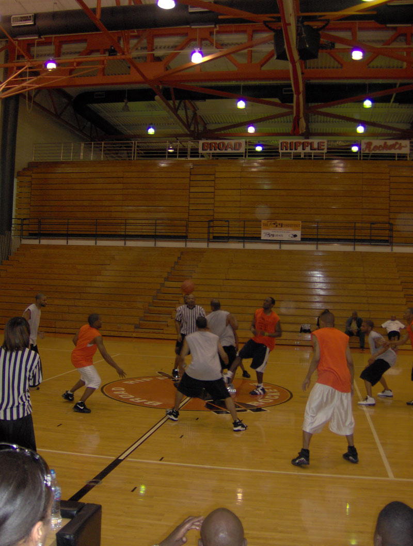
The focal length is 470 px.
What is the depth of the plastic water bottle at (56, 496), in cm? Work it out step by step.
Endpoints: (54, 470), (55, 530)
Real size ≈ 25.5 cm
Apparent size = √((55 − 54)² + (530 − 470)²) = 60 px
Depth = focal length × real size / apparent size = 470 × 25.5 / 60 = 199.8 cm
